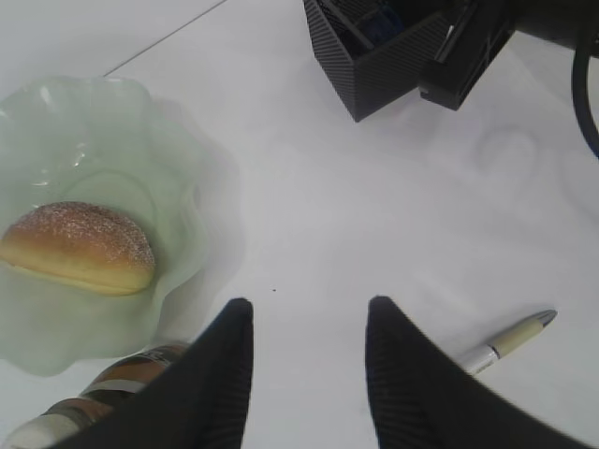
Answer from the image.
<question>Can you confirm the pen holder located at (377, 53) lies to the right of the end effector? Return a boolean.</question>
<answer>True</answer>
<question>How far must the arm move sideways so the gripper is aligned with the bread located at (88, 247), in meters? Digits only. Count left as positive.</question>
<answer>0.150</answer>
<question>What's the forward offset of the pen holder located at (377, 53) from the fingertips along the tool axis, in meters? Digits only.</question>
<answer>0.184</answer>
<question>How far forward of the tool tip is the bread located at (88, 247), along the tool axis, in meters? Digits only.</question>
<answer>0.188</answer>
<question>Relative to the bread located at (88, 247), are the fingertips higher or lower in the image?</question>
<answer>Lower</answer>
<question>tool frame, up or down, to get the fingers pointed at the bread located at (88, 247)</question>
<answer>down</answer>
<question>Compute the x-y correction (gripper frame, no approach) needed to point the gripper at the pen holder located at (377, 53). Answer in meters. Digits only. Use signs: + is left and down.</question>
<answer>-0.042, -0.061</answer>
